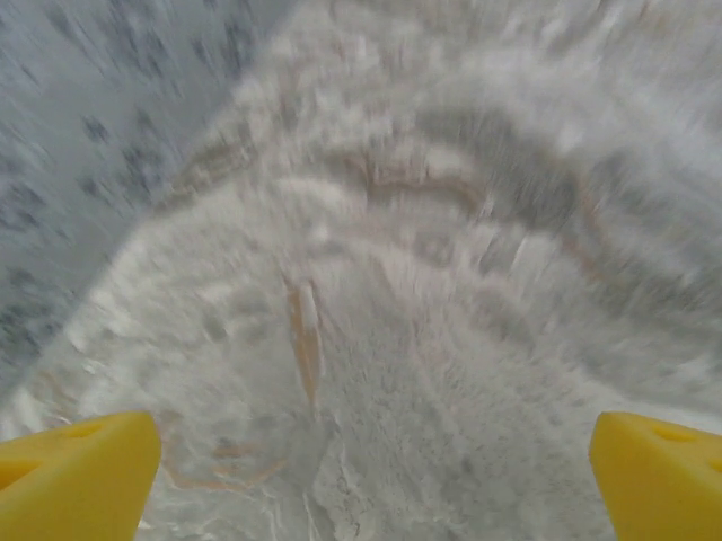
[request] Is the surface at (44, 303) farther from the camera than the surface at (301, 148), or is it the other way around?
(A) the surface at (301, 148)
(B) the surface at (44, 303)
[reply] (B) the surface at (44, 303)
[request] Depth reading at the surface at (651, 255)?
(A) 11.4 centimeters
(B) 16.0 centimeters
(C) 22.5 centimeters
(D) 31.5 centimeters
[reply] (B) 16.0 centimeters
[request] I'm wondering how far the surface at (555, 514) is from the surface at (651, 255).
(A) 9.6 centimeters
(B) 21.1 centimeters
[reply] (A) 9.6 centimeters
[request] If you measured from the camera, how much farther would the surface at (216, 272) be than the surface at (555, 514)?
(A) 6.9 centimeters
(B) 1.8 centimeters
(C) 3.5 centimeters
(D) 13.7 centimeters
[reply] (A) 6.9 centimeters
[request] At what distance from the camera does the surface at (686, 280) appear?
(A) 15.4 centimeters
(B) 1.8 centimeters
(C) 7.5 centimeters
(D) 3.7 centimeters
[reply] (A) 15.4 centimeters
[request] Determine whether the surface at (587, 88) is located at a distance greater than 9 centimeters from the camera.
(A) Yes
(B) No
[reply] (A) Yes
